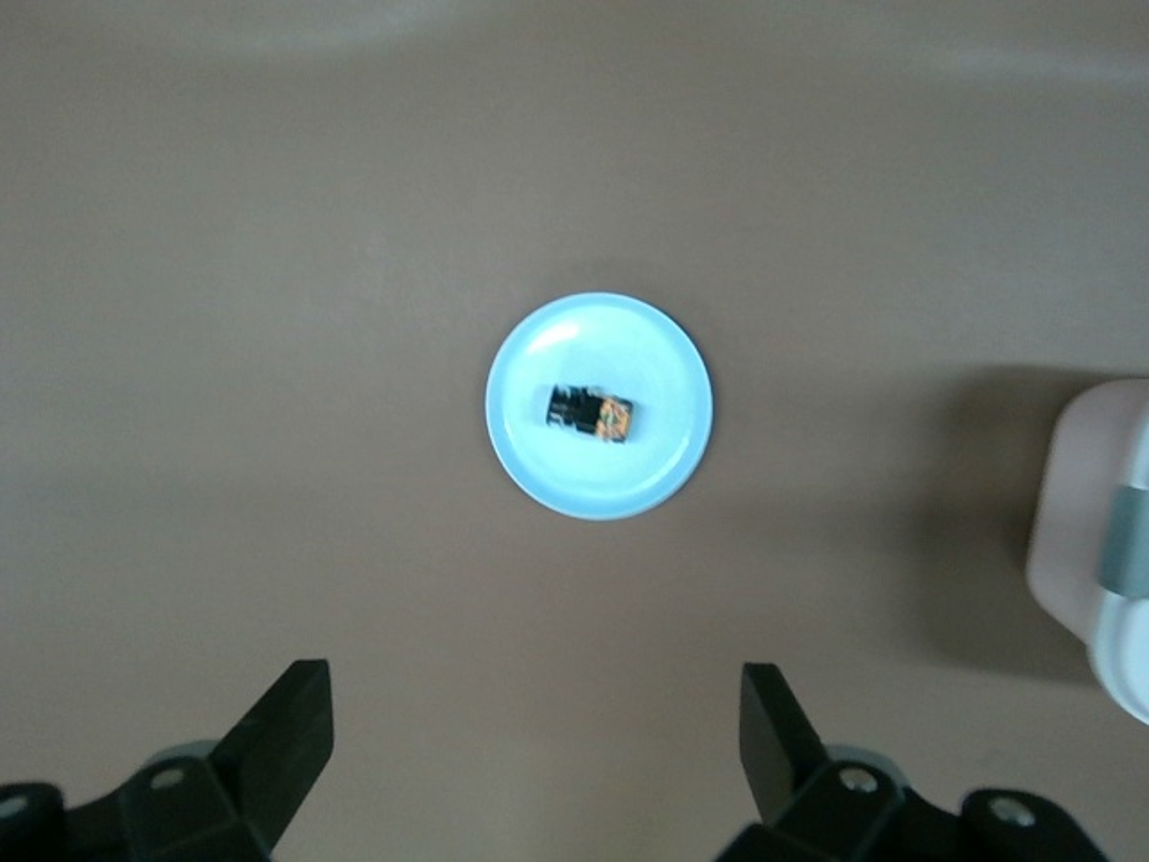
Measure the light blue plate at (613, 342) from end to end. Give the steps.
True size ≈ 18.5 cm
Opposite edges: (599, 293), (599, 518)
Size in pixels = 518 - 293 = 225 px
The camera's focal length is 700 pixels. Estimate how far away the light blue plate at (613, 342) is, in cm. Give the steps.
Depth = focal length × true size / size in pixels = 700 × 18.5 / 225 = 57.6 cm
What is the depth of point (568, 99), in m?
0.559
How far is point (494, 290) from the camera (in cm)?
58.5
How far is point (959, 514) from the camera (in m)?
0.572
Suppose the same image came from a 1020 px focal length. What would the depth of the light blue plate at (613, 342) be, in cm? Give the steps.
Depth = focal length × true size / size in pixels = 1020 × 18.5 / 225 = 83.9 cm
